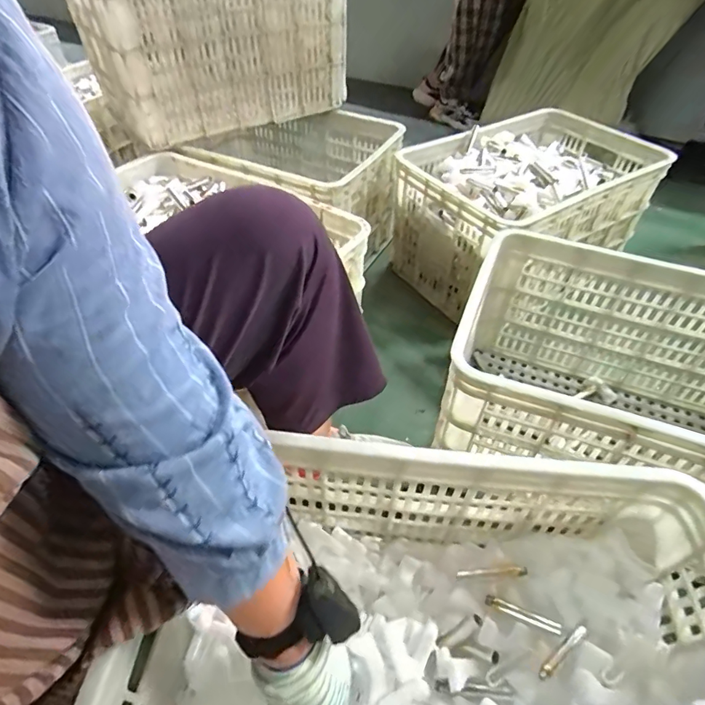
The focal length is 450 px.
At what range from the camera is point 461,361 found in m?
0.545

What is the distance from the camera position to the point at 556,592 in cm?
51.2

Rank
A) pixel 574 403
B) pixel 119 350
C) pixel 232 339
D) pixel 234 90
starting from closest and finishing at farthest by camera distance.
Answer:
pixel 119 350 → pixel 232 339 → pixel 574 403 → pixel 234 90

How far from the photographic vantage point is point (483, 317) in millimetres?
883

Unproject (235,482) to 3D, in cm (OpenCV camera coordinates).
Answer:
(-8.3, 9.2, 31.7)

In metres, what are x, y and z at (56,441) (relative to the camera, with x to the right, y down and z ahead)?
(-0.167, 0.050, 0.252)

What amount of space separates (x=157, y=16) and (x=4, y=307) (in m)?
0.850

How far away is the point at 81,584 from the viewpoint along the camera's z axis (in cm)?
34.9

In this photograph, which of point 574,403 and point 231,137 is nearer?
point 574,403

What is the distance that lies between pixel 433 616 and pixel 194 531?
0.378 metres

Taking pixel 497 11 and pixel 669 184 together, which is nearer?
pixel 497 11

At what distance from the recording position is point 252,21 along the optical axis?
0.865 m

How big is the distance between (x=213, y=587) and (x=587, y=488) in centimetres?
36.8

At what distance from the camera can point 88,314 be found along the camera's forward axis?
8.16 inches

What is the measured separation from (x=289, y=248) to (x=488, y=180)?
0.677 meters

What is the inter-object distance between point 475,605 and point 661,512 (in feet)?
0.748

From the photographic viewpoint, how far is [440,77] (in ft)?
5.270

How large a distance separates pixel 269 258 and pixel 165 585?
0.285m

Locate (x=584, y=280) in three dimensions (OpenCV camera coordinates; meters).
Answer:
(0.382, -0.118, 0.735)

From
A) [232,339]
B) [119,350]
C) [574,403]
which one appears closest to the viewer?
[119,350]

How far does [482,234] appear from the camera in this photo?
0.822 metres

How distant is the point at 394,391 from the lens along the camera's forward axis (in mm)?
893

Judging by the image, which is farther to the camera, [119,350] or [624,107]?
[624,107]
